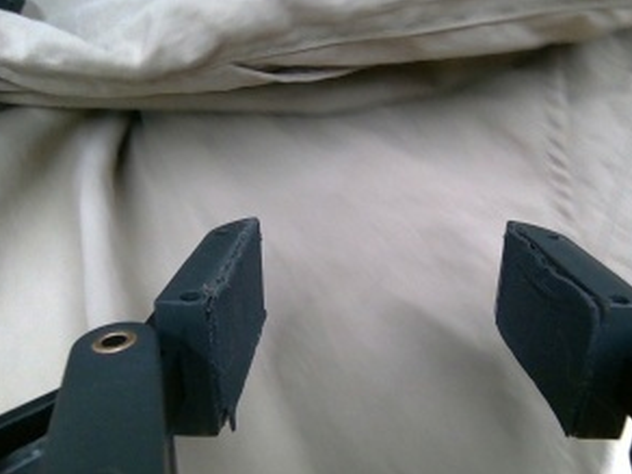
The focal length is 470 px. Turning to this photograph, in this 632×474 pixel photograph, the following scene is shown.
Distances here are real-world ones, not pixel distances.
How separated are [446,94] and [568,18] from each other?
4.5cm

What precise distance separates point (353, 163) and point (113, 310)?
0.07 meters

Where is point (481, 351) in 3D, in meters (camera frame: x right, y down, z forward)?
(0.034, 0.024, 0.095)

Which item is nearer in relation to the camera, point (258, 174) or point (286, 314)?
point (286, 314)

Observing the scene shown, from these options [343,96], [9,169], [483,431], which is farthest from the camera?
[343,96]

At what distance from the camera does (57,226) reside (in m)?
0.11

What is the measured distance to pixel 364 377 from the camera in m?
0.09

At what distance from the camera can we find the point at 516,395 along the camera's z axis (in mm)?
90

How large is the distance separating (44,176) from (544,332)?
120mm

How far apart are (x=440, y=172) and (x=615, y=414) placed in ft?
0.23

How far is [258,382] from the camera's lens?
96 millimetres

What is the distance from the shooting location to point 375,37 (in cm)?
13.7

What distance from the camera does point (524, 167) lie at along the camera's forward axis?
0.12 metres

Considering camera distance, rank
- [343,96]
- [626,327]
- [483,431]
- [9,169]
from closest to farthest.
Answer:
[626,327]
[483,431]
[9,169]
[343,96]

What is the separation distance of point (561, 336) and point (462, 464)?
0.03m

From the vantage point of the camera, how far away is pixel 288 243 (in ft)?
0.36

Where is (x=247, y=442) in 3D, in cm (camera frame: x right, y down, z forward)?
(-1.3, 3.9, 9.0)

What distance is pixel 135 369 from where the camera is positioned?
0.06m

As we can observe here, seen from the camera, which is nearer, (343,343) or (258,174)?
(343,343)

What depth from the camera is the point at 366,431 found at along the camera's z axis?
89mm

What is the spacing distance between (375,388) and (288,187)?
0.05 meters

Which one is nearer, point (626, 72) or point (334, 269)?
point (334, 269)

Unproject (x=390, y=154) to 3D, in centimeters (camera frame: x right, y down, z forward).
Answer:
(2.0, -2.2, 12.7)
